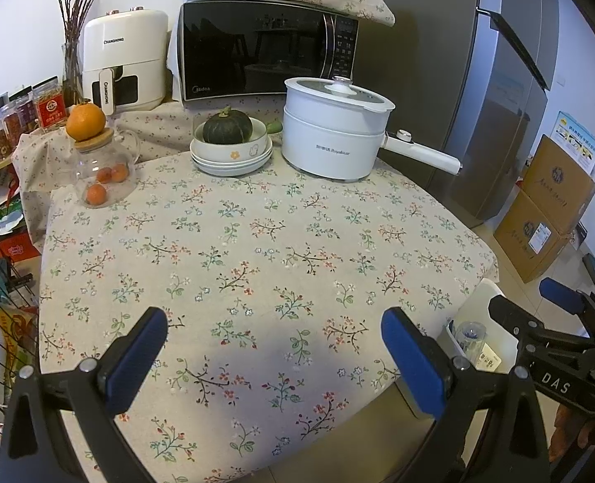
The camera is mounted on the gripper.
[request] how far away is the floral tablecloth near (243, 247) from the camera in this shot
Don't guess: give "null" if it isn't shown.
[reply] 358 mm.
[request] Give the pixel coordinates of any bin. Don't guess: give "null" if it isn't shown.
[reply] (488, 292)
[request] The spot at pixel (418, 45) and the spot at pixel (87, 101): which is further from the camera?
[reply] The spot at pixel (418, 45).
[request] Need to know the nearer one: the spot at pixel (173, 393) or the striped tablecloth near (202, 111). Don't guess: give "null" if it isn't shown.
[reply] null
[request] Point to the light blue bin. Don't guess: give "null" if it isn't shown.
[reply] null
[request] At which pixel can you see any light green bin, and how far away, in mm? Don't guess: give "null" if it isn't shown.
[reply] null
